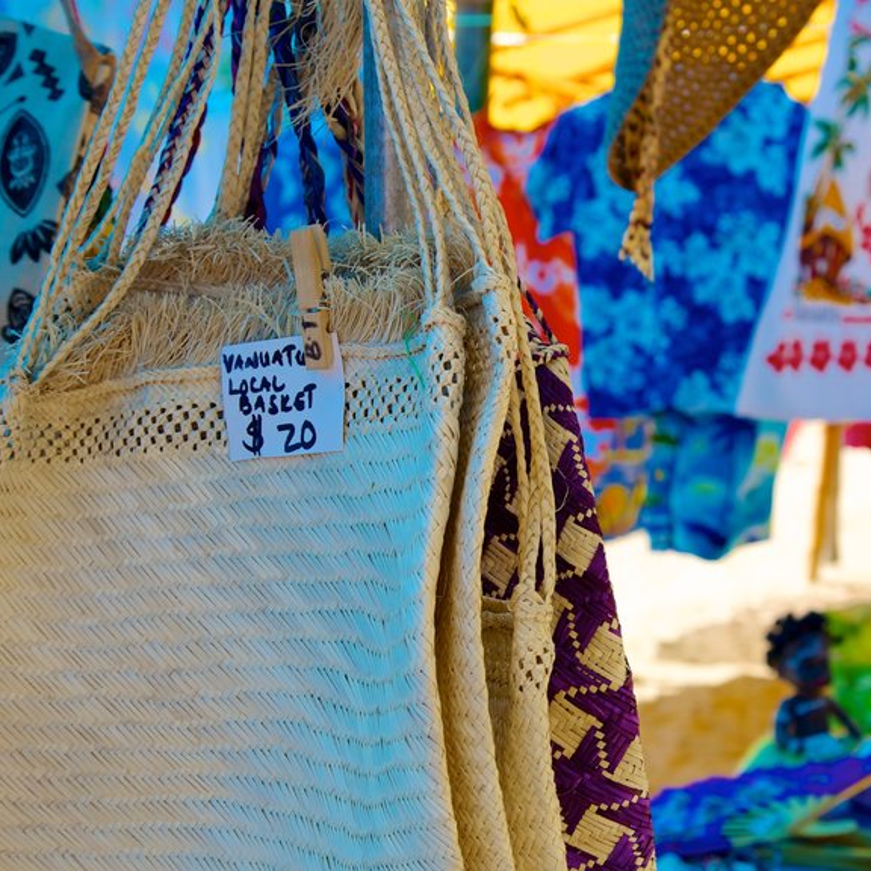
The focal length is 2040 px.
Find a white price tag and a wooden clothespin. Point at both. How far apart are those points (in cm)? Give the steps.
White price tag: at (280, 399), depth: about 104.1 cm
Wooden clothespin: at (313, 294), depth: about 103.4 cm
Difference across the image: about 5.7 cm
Depth difference = 104.1 - 103.4 = 0.7 cm
Straight-line distance = sqrt(difference across the image^2 + depth difference^2) = sqrt(5.7^2 + 0.7^2) = 5.7 cm
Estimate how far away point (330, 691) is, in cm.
102.5
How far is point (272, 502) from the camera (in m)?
1.045
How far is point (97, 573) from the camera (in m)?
1.075
